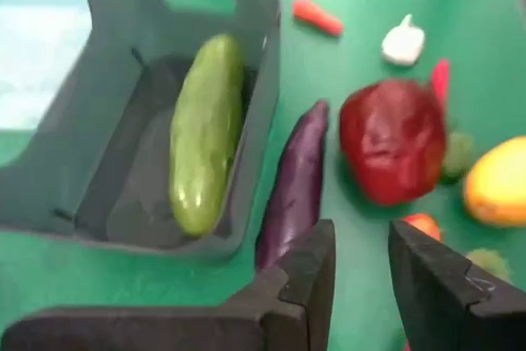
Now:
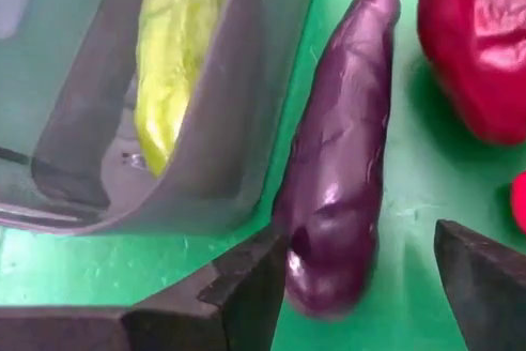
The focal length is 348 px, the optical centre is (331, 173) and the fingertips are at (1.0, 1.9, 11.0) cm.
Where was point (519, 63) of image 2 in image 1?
[384, 166]
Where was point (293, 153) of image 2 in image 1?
[267, 212]
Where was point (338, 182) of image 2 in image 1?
[293, 230]
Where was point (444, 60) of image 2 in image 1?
[351, 159]
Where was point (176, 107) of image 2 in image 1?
[198, 185]
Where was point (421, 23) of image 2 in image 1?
[339, 137]
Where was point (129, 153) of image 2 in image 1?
[147, 211]
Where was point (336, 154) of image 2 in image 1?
[292, 214]
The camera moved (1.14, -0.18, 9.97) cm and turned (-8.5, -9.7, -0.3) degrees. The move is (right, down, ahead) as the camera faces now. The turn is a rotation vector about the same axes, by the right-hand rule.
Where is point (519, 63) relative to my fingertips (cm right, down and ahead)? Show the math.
Match in image 1: (384, 166)
Lens distortion: small
With the camera's turn undone = (384, 166) rotated by (8.5, 9.7, 0.3) degrees = (448, 113)
Shift in x = 448 - 519 = -71 px
Pixels from centre = 448 - 331 = 117 px
Depth = (focal length * move right - pixels from centre * move ahead) / shift = (348 * 1.14 - 117 * 9.97) / (-71) = (396.72 - 1166.49) / (-71) = -769.77 / (-71) = 10.8 cm
Right of the camera = (x - centre x) * depth / focal length = (519 - 331) * 10.8 / 348 = 5.8 cm
Down from the camera = (y - centre y) * depth / focal length = (63 - 173) * 10.8 / 348 = -3.4 cm
Offset = (right, down, depth) - fingertips = (5.8, -3.4, 10.8) - (1.0, 1.9, 11.0) = (4.8, -5.3, -0.2) cm
Is that point where the fingertips would close? no
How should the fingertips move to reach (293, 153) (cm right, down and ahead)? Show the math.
Match in image 1: (267, 212)
Lens distortion: small
With the camera's turn undone = (267, 212) rotated by (8.5, 9.7, 0.3) degrees = (327, 160)
Shift in x = 327 - 293 = 34 px
Pixels from centre = 327 - 331 = -4 px
Depth = (focal length * move right - pixels from centre * move ahead) / shift = (348 * 1.14 - (-4) * 9.97) / 34 = (396.72 - (-39.88)) / 34 = 436.6 / 34 = 12.8 cm
Right of the camera = (x - centre x) * depth / focal length = (293 - 331) * 12.8 / 348 = -1.4 cm
Down from the camera = (y - centre y) * depth / focal length = (153 - 173) * 12.8 / 348 = -0.7 cm
Offset = (right, down, depth) - fingertips = (-1.4, -0.7, 12.8) - (1.0, 1.9, 11.0) = (-2.4, -2.6, 1.8) cm
Is that point where the fingertips would close? no
